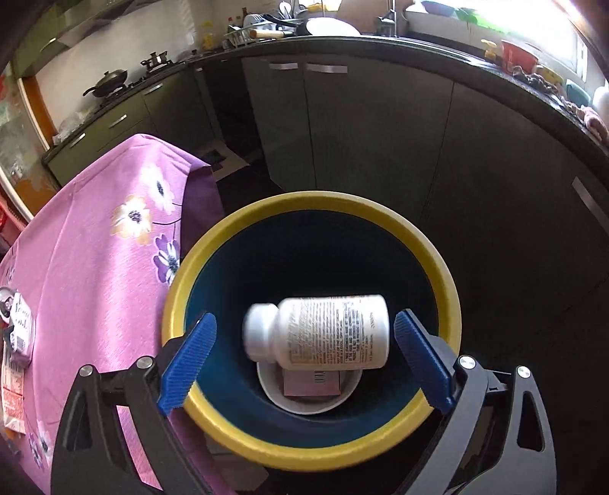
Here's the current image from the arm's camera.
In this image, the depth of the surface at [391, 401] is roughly 146 millimeters.
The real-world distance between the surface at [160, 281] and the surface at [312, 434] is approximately 194 millimeters.
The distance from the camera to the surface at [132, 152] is 251 millimeters.
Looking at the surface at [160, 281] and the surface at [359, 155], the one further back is the surface at [359, 155].
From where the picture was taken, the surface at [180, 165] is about 324 millimeters away.
